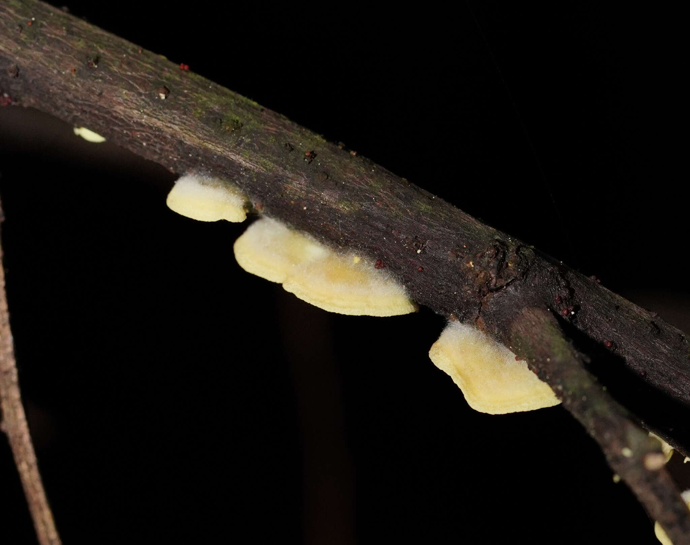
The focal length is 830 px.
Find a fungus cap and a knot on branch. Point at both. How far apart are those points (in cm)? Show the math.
Fungus cap: pixel (319, 271), depth: about 11.2 cm
Knot on branch: pixel (496, 267), depth: about 10.3 cm
Offset across the image: about 2.2 cm
Depth offset = 11.2 - 10.3 = 0.9 cm
Distance = sqrt(offset across the image^2 + depth offset^2) = sqrt(2.2^2 + 0.9^2) = 2.4 cm
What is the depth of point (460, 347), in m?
0.114
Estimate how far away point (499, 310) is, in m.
0.103
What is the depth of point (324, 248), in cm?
11.3
